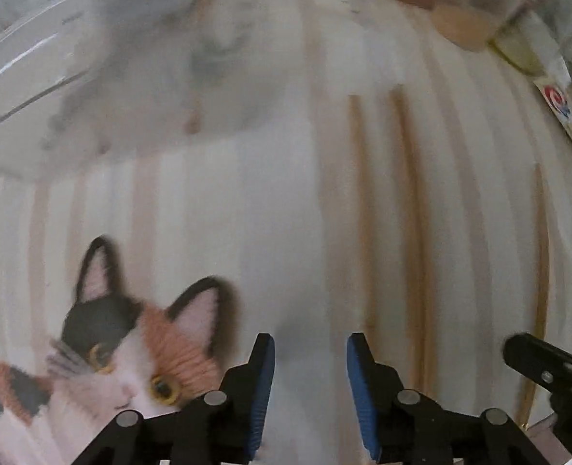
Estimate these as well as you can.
**Question:** The striped placemat seen at (295, 207) — depth? Answer in a sentence.
**Answer:** The distance from the camera to the striped placemat seen at (295, 207) is 14.6 centimeters.

**Question:** Where in the image do you see a single stick, and how far from the camera (in cm)?
**Answer:** (365, 244), 14.6 centimeters

**Question:** At what distance from the camera does the surface at (441, 127) appear? Answer in a sentence.
**Answer:** The distance from the camera to the surface at (441, 127) comes out to 16.5 centimeters.

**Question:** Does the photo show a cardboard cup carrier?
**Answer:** nope

**Question:** Can you see the printed calico cat?
**Answer:** yep

